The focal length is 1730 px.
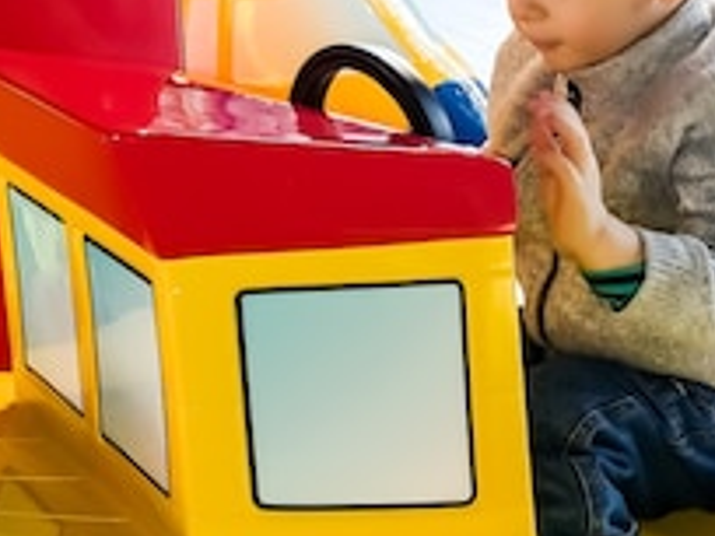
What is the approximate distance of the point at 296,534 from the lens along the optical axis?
3.08 feet

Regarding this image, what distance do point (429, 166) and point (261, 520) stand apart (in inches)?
8.4

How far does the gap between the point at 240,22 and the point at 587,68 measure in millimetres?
977

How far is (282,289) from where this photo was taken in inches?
35.4

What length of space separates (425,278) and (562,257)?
0.34 m

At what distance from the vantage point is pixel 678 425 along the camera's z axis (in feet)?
3.90

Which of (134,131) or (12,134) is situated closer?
(134,131)

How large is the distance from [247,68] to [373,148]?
1.31 m

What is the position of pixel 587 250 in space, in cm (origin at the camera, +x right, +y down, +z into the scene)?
(14, -1, 107)

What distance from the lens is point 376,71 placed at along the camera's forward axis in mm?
1266

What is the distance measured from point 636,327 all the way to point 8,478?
0.41 meters

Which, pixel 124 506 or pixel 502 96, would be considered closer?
pixel 124 506

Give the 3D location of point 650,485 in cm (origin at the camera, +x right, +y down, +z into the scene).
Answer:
(20, 15, 120)

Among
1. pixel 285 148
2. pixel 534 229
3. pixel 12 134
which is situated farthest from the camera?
pixel 534 229

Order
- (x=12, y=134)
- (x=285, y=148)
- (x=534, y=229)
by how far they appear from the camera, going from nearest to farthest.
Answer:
(x=285, y=148), (x=12, y=134), (x=534, y=229)

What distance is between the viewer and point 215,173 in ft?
2.86

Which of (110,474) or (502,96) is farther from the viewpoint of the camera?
(502,96)

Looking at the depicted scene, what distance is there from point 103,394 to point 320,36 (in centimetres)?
118

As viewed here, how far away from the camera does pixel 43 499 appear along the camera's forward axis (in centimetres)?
102

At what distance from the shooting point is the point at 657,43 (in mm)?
1234

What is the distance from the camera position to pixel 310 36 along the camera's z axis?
2.16m

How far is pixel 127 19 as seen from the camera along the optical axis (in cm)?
136

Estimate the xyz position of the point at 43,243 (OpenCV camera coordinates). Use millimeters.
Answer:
(-192, -15, 1075)
